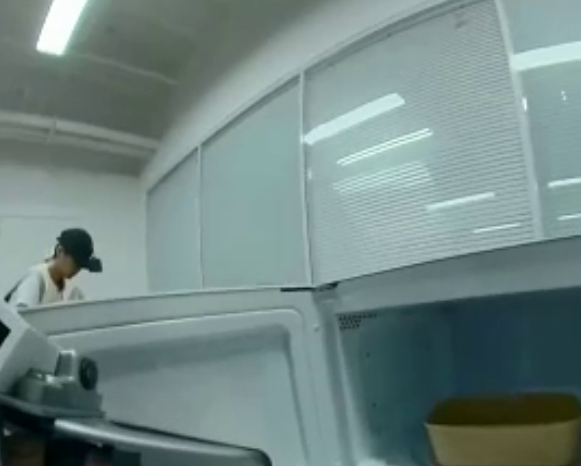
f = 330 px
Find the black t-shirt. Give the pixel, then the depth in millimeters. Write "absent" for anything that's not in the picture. absent
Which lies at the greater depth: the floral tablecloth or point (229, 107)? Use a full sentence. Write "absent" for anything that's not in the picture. absent
